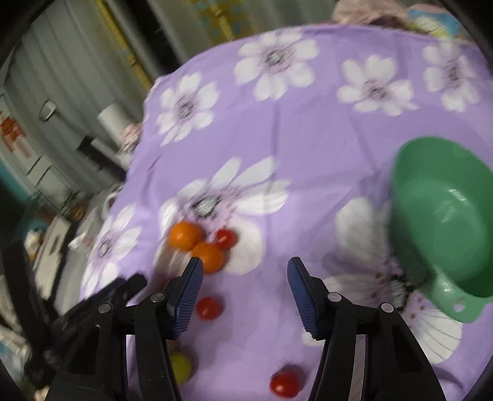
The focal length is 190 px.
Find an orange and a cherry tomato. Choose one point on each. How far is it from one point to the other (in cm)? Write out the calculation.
Orange: at (208, 252), depth: about 22.2 cm
Cherry tomato: at (208, 308), depth: about 19.1 cm
Gap in the image plane: about 5.9 cm
Depth gap = 22.2 - 19.1 = 3.1 cm
Distance = sqrt(gap in the image plane^2 + depth gap^2) = sqrt(5.9^2 + 3.1^2) = 6.7 cm
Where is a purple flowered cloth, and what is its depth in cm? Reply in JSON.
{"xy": [274, 137], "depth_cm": 35.9}
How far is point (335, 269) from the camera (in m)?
0.174
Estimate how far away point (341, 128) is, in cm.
30.2
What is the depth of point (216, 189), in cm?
31.1
